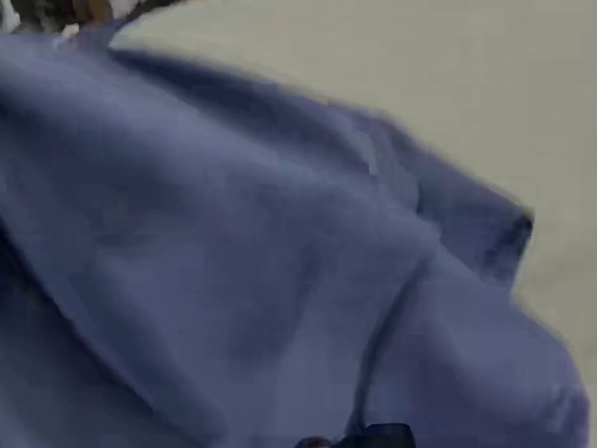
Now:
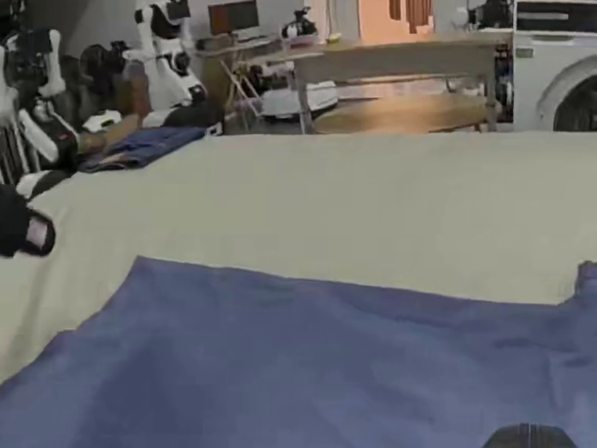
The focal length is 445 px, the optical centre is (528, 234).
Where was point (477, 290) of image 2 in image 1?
[325, 79]
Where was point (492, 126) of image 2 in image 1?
out of view
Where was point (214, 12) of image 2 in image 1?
out of view
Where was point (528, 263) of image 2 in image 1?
[387, 49]
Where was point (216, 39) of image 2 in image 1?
out of view
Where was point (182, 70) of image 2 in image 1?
out of view
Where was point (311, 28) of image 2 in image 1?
out of view
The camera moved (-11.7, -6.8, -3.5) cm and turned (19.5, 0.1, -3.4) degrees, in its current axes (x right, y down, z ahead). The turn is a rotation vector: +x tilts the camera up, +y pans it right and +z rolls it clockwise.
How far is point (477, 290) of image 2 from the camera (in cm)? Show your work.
Match in image 1: (325, 79)
Lens distortion: too large to triangulate
Estimated depth: about 38.4 cm
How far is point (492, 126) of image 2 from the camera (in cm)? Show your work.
Match in image 1: out of view, so can't triangulate
Estimated depth: about 159.1 cm
